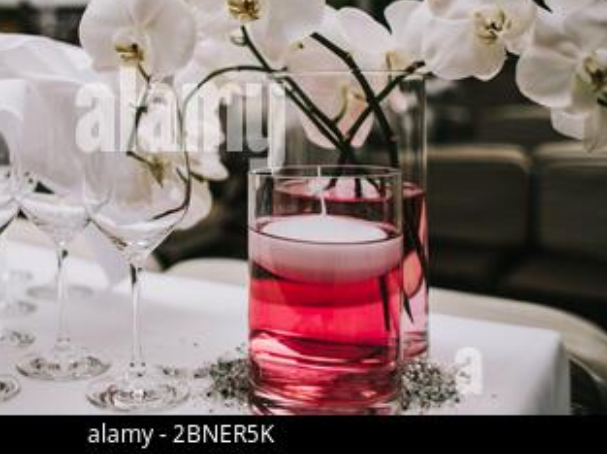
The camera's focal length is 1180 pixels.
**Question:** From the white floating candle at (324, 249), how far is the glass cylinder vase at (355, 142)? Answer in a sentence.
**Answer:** As the crow flies, the white floating candle at (324, 249) to the glass cylinder vase at (355, 142) is 11.0 cm.

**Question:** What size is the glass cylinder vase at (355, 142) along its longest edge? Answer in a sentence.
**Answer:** Physically, the glass cylinder vase at (355, 142) is about 20.2 cm in length.

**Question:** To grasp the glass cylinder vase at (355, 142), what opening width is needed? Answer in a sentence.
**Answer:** Measured across, the glass cylinder vase at (355, 142) comes to 11.7 cm.

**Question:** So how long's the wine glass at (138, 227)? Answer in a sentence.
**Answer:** Based on the photo, the length of the wine glass at (138, 227) is estimated at 20.4 cm.

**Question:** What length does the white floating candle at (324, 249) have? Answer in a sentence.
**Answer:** At its longest, the white floating candle at (324, 249) measures roughly 9.0 cm.

